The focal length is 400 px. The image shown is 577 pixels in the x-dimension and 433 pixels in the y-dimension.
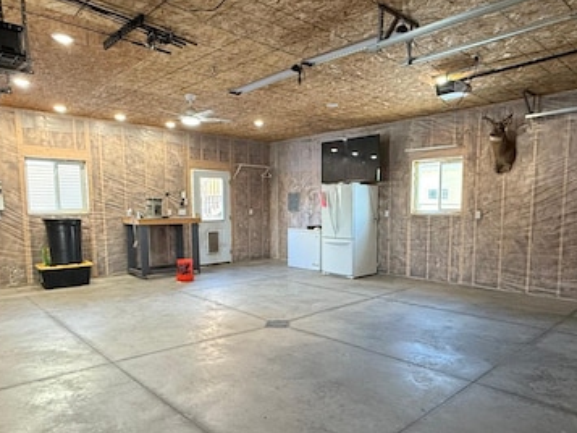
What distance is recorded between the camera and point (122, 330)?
178 inches

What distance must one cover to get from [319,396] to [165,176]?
6.87 metres

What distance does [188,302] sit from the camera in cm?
580

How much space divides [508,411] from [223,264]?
765cm

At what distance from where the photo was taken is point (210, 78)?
5291mm

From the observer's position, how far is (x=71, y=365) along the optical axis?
138 inches

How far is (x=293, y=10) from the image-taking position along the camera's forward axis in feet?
11.5

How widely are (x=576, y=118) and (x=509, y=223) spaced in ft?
5.62

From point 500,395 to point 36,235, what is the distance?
7.50m

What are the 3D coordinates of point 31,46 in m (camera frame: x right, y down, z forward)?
(-2.56, -1.68, 4.38)

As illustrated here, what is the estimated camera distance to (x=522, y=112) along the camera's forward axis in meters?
6.14

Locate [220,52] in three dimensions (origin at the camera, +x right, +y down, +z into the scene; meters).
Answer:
(-0.69, -1.69, 4.44)

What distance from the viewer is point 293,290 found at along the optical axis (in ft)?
21.8

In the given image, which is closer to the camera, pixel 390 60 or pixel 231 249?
pixel 390 60

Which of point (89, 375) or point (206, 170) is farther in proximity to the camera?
point (206, 170)

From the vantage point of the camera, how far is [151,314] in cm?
519

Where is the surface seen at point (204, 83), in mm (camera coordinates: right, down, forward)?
(-1064, -1696, 5495)

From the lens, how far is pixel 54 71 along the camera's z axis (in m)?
5.18

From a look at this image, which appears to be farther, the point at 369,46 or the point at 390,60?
the point at 390,60

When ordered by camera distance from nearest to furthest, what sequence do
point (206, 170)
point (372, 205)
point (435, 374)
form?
1. point (435, 374)
2. point (372, 205)
3. point (206, 170)

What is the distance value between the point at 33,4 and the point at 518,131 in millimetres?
6227

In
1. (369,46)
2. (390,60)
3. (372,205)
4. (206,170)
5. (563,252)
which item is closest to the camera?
(369,46)

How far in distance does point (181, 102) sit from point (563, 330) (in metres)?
6.07
